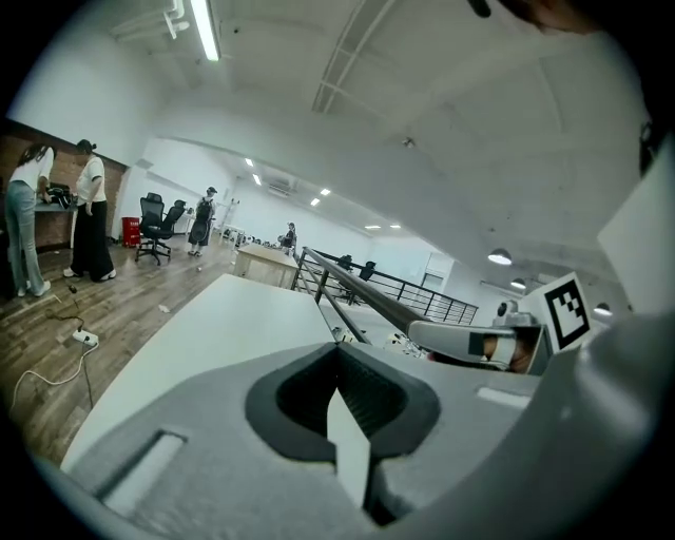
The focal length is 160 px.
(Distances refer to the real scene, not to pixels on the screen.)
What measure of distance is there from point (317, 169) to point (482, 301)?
822.3cm

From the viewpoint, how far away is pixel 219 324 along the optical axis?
1.501 ft

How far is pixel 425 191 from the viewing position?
308.2cm

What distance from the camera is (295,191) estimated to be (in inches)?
225.98

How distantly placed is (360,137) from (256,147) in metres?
1.840

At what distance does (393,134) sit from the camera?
2.228m

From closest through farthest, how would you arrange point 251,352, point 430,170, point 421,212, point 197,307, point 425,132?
point 251,352 < point 197,307 < point 425,132 < point 430,170 < point 421,212

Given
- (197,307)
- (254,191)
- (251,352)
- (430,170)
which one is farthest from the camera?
(254,191)

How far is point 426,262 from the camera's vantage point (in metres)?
5.498

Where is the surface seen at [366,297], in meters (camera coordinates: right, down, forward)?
(0.135, 0.142, 0.698)

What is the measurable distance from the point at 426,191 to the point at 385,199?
41.40 inches

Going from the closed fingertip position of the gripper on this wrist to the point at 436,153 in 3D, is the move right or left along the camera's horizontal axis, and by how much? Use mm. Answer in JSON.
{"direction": "right", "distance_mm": 1750}

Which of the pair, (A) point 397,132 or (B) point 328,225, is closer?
(A) point 397,132

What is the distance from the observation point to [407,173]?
285.2 cm

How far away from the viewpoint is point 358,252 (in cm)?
653.9

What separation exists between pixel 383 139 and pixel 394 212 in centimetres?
149.6

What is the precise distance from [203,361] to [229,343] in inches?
4.18

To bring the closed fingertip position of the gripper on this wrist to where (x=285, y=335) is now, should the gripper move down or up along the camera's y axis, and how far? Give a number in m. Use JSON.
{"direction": "down", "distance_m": 0.208}

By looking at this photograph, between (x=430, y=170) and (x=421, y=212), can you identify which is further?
(x=421, y=212)

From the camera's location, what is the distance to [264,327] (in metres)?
0.555

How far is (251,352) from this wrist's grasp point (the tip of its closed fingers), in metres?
0.445

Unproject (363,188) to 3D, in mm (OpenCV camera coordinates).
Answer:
(518, -1511, 2866)

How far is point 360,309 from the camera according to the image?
356.1cm

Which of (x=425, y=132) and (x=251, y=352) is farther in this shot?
(x=425, y=132)

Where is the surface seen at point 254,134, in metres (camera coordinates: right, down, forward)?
(-1.361, -2.206, 2.025)

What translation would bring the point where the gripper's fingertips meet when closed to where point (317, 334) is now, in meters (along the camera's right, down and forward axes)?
(-0.085, 0.235, 0.525)

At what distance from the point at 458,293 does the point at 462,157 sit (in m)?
4.824
